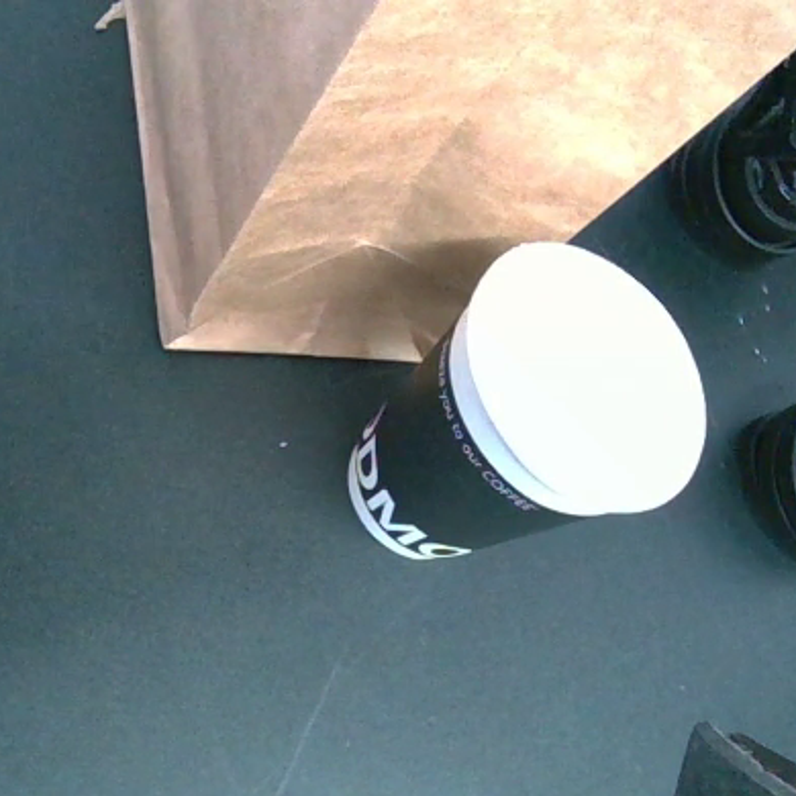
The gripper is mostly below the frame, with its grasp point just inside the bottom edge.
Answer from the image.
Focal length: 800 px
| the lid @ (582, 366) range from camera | 23.9 cm |
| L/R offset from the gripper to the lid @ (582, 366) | Right 7.8 cm |
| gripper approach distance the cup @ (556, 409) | 14.7 cm |
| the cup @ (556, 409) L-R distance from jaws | Right 6.8 cm |
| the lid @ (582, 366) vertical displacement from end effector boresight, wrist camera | Up 0.3 cm |
